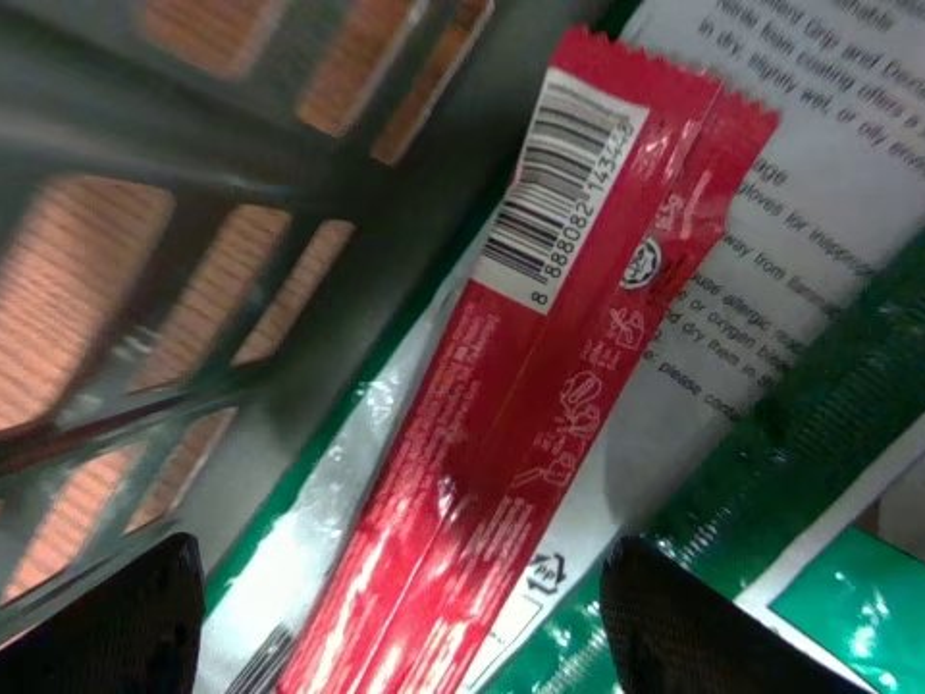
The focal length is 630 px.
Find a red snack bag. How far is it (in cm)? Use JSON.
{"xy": [596, 338], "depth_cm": 9.2}
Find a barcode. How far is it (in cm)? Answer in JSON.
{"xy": [582, 126], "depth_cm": 8.8}
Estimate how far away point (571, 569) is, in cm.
10.8
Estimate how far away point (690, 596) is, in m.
0.072
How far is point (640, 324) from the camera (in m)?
0.092
